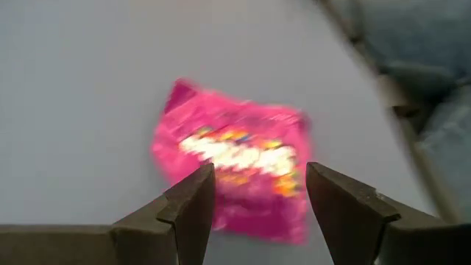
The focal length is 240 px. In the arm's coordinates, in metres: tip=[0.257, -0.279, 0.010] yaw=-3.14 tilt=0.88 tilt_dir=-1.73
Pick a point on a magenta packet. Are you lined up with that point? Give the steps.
Magenta packet: at (235, 168)
Going straight down, the gripper lands at: (255, 182)
Gap right in the picture ≈ -0.010 m
Gap up in the picture ≈ 0.005 m
Picture right, in the arm's axes = (cos(yaw), sin(yaw)) = (cos(-3.14), sin(-3.14)) = (-1.000, -0.002)
Picture up, in the arm's axes = (-sin(yaw), cos(yaw)) = (0.002, -1.000)
Move = gap right × picture right + gap up × picture up = -0.010 × (-1.000, -0.002) + 0.005 × (0.002, -1.000) = (0.010, -0.005) m
Goal = tip + move = (0.257, -0.279) + (0.010, -0.005) = (0.267, -0.284) m
Distance to move = √(0.010² + (-0.005)²) = 0.011 m
Lined up (within 0.02 m)? 0.011 < 0.02, so yes
